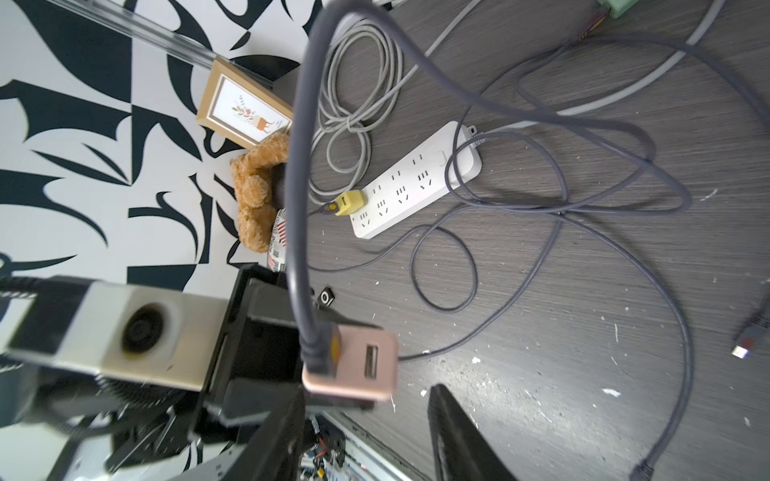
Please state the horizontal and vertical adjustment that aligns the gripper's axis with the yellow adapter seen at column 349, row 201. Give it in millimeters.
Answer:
Left by 36 mm, down by 46 mm
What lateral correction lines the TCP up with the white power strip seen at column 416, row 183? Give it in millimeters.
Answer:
Right by 63 mm
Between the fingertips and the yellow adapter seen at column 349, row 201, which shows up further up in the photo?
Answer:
The yellow adapter seen at column 349, row 201
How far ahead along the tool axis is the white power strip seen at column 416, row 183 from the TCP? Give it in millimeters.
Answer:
329 mm
